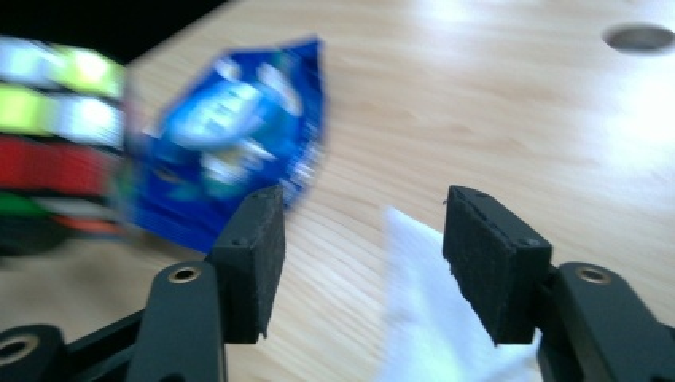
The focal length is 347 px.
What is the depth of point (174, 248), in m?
0.254
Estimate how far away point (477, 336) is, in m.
0.171
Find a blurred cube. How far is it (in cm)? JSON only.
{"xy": [56, 150], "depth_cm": 16.5}
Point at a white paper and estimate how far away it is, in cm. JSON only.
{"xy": [422, 327], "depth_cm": 18.1}
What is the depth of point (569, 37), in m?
0.320
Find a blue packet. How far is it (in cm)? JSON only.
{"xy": [231, 150], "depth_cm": 25.1}
